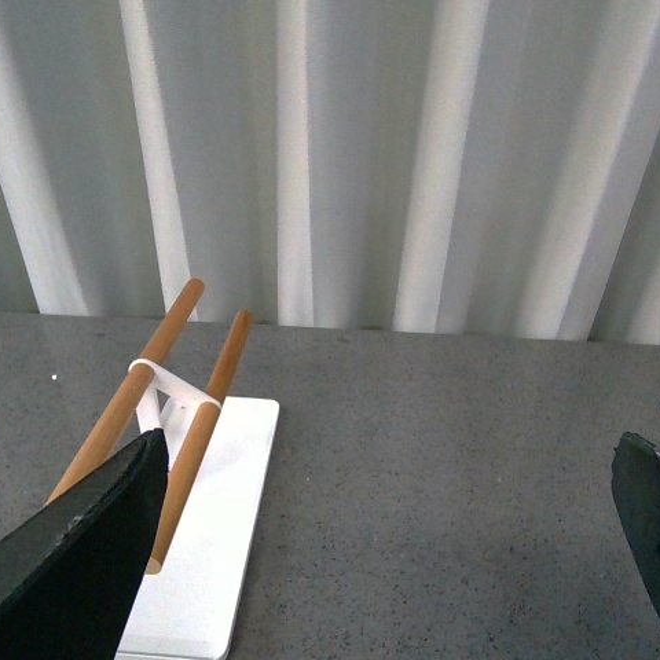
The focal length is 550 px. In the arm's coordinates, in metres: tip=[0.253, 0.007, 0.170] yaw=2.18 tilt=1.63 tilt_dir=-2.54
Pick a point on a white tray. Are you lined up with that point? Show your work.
White tray: at (184, 611)
Spot straight below the gripper: below the picture
Error right in the picture ≈ -0.100 m
Error up in the picture ≈ 0.162 m
Picture right, in the arm's axes = (cos(yaw), sin(yaw)) = (cos(2.18), sin(2.18)) = (-0.572, 0.820)
Picture up, in the arm's axes = (-sin(yaw), cos(yaw)) = (-0.820, -0.572)
Move = error right × picture right + error up × picture up = -0.100 × (-0.572, 0.820) + 0.162 × (-0.820, -0.572) = (-0.076, -0.175) m
Goal = tip + move = (0.253, 0.007) + (-0.076, -0.175) = (0.177, -0.168) m
Distance to move = √((-0.076)² + (-0.175)²) = 0.191 m
Lined up (within 0.02 m)? 0.191 ≥ 0.02, so no
